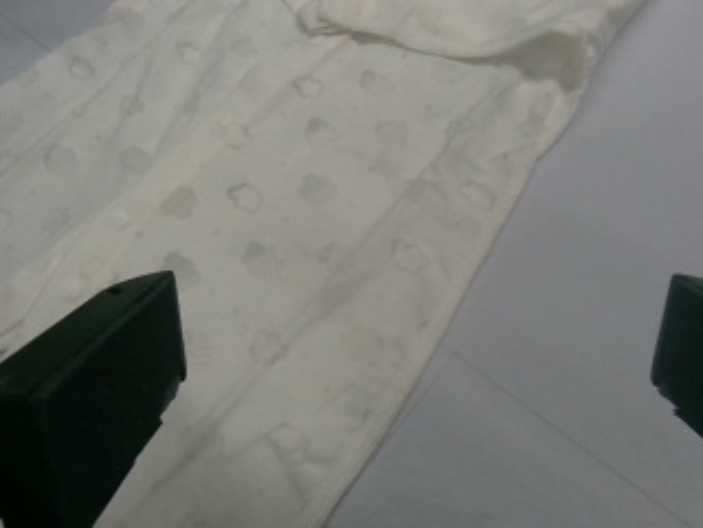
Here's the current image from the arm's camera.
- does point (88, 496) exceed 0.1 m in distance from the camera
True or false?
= false
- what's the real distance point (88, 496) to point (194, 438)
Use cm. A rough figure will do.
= 12
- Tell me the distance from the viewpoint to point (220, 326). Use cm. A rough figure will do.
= 20
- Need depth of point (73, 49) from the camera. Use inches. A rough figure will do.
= 11
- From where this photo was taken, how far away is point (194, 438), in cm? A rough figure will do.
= 18
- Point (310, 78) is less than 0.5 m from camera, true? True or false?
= true
